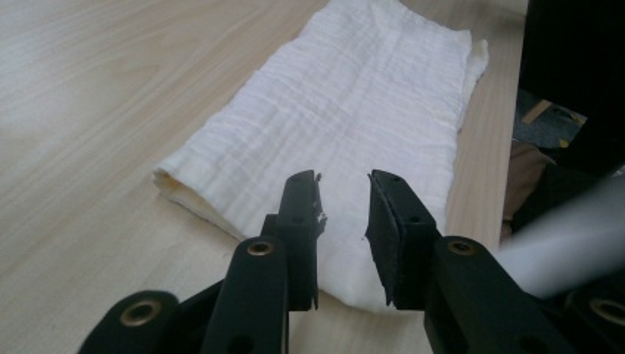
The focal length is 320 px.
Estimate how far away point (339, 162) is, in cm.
19.4
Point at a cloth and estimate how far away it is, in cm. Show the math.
Position in the image: (354, 111)
Edges: (252, 75), (447, 191)
Apparent size = √((447 − 252)² + (191 − 75)²) = 227 px
True size ≈ 14.3 cm
Distance from the camera = focal length × true size / apparent size = 320 × 14.3 / 227 = 20.2 cm
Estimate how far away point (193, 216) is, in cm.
15.7
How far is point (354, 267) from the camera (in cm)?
15.5
